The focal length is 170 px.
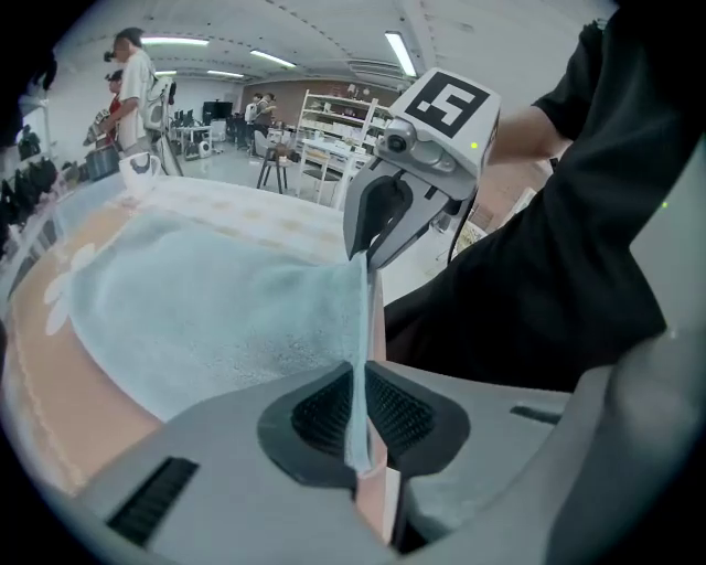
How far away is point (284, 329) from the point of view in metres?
0.130

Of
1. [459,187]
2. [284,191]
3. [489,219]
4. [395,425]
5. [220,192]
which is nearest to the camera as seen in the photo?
[395,425]

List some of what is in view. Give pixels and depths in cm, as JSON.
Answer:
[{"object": "towel", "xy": [211, 310], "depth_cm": 12.3}]

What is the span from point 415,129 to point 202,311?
25.5cm

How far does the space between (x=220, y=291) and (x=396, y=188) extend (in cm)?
19.9

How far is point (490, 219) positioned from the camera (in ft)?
10.439

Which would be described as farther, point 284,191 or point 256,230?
point 284,191

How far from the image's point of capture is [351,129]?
308.3 cm

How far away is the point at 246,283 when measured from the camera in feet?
0.476

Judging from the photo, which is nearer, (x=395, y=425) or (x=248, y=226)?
(x=395, y=425)

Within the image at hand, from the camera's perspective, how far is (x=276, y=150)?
163.6 cm

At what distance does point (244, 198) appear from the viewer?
0.934 ft

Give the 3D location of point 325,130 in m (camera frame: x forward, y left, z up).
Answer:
(3.306, 0.726, 3.697)

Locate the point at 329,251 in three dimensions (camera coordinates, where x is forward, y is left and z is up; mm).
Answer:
(248, 39, 42)

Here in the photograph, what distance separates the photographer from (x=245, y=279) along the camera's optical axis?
146mm

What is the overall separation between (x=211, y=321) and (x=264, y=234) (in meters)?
0.149

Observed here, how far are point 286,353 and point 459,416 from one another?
0.399 ft

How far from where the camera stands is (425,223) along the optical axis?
0.433ft
